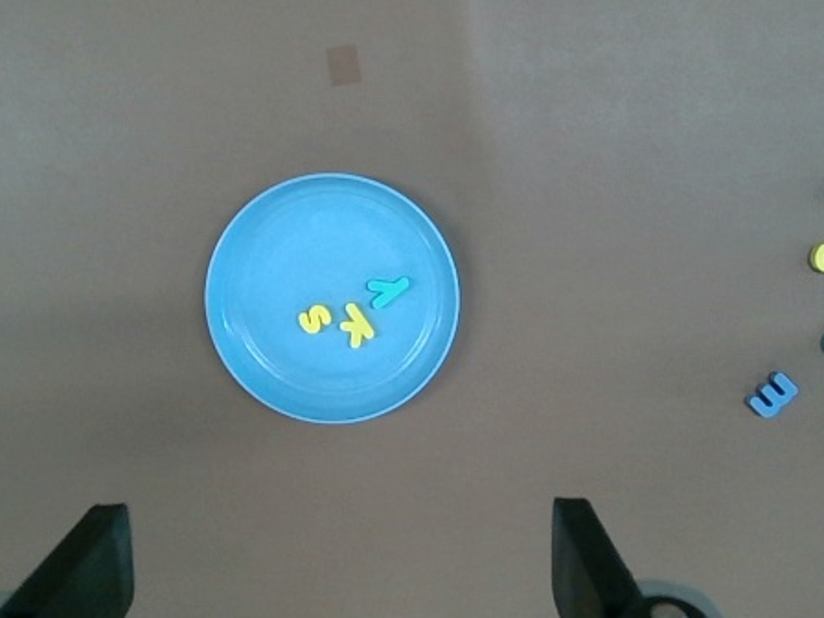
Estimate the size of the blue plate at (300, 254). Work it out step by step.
Actual size ~ 19.7 cm
Edge pixels: (242, 209), (420, 387)
Apparent size = sqrt((420 - 242)**2 + (387 - 209)**2) = 252 px
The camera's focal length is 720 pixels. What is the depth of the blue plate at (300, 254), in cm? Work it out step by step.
Depth = focal length * actual size / apparent size = 720 * 19.7 / 252 = 56.3 cm
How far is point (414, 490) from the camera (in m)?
0.59
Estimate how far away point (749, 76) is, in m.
0.56
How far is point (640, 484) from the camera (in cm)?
59.3
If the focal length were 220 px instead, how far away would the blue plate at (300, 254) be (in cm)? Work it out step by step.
Depth = focal length * actual size / apparent size = 220 * 19.7 / 252 = 17.2 cm
